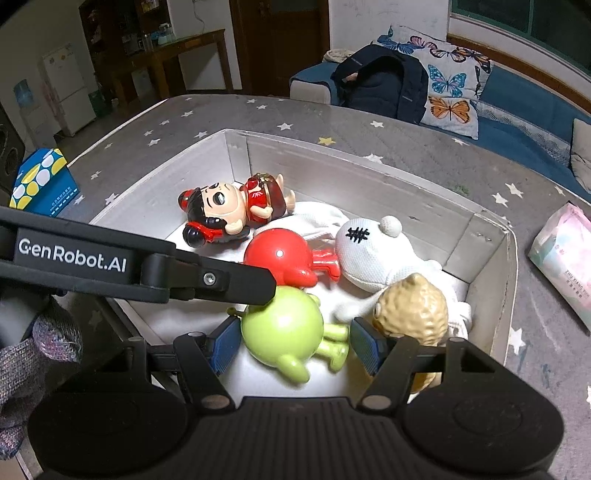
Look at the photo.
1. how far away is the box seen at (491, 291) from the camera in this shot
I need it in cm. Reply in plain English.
Approximately 15 cm.
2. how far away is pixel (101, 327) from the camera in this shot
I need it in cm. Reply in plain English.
Approximately 20 cm.
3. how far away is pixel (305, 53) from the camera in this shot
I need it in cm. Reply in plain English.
Approximately 180 cm.
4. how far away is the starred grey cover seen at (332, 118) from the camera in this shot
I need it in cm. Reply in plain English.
Approximately 42 cm.
